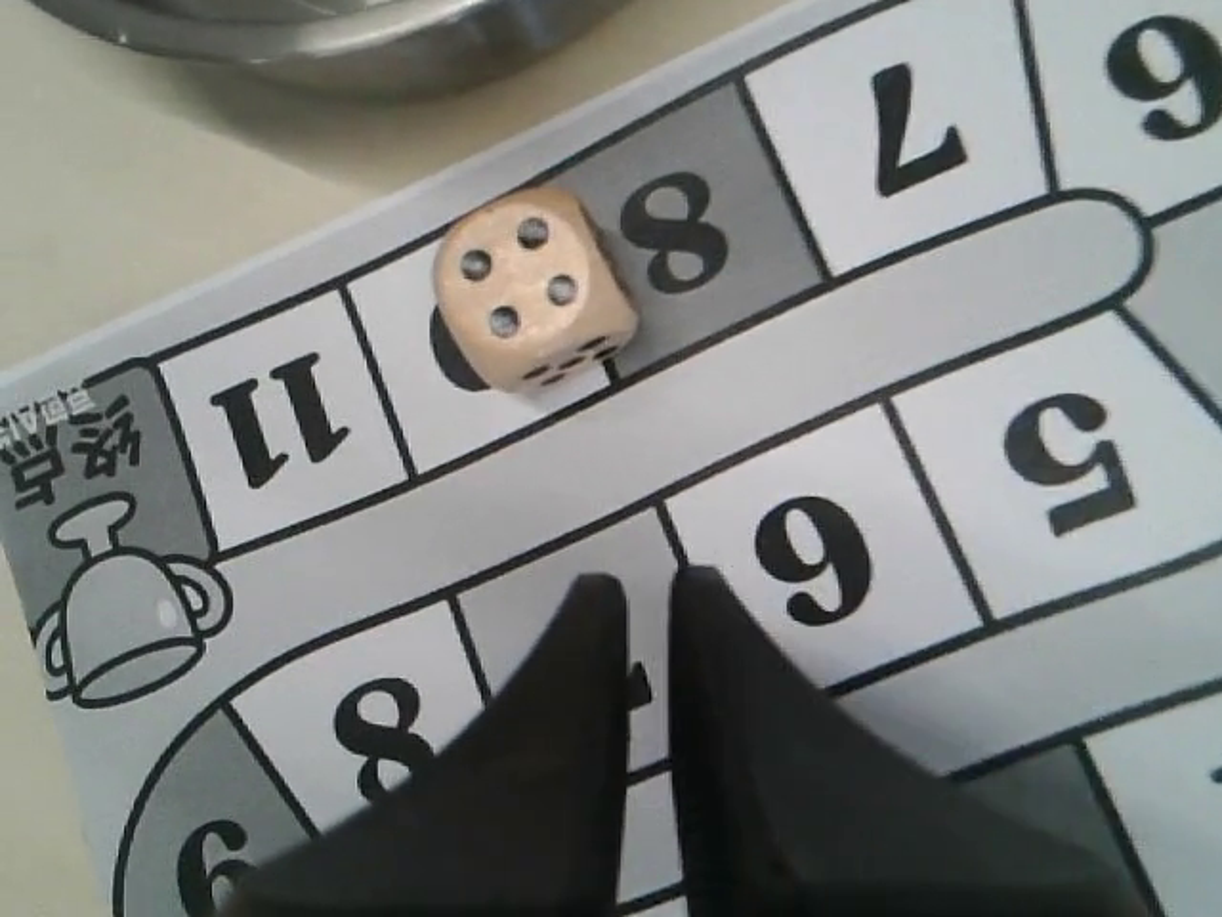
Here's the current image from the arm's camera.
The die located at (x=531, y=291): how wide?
3.0 cm
